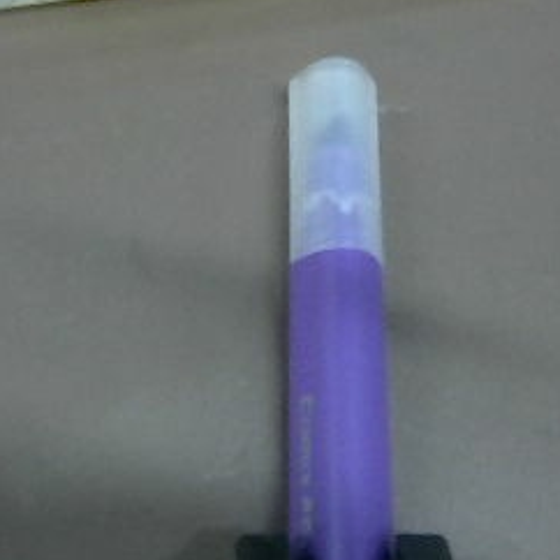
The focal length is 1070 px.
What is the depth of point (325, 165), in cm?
18.4
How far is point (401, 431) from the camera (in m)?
0.176
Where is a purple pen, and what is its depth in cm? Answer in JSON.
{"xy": [336, 313], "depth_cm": 17.1}
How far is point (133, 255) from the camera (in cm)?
18.3
